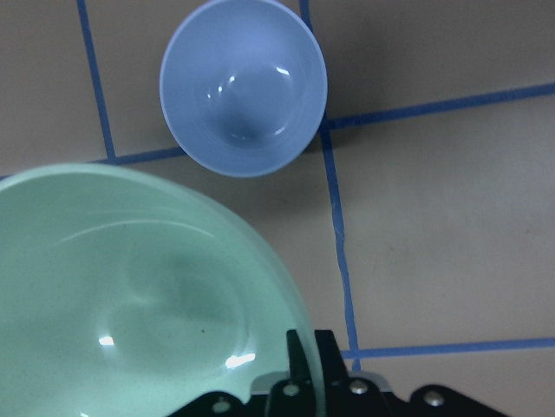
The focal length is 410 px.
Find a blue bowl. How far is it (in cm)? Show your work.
Position in the image: (243, 86)
Endpoints: (159, 89), (327, 89)
Apparent span = 327 - 159 = 168 px
Physical span: about 14.2 cm
Depth = focal length * physical span / apparent span = 410 * 14.2 / 168 = 34.7 cm
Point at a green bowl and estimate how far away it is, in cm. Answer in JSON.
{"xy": [131, 294], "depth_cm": 19.4}
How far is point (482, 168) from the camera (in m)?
0.38
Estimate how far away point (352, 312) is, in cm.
42.1
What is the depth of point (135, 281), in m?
0.19
